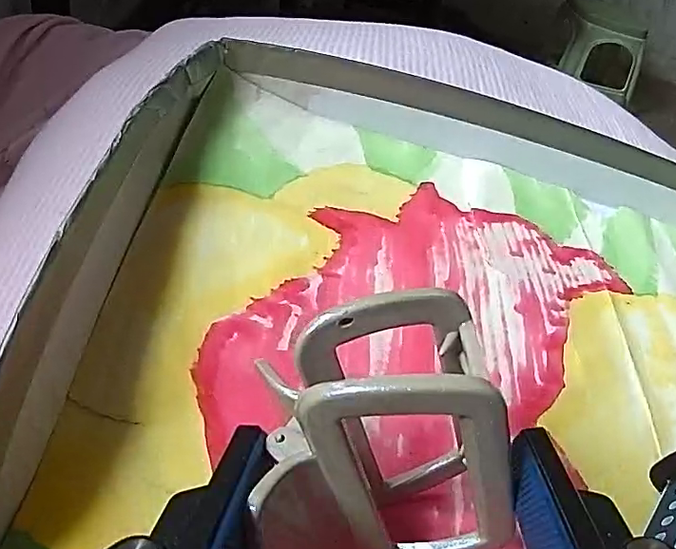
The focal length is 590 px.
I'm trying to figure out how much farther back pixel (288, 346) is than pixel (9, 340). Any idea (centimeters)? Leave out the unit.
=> 5.9
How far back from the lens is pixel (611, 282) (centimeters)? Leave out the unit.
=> 23.3
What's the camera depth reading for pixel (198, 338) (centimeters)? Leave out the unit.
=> 16.6
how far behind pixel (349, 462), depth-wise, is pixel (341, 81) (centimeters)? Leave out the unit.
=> 15.5
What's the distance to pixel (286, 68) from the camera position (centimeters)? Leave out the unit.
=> 25.3
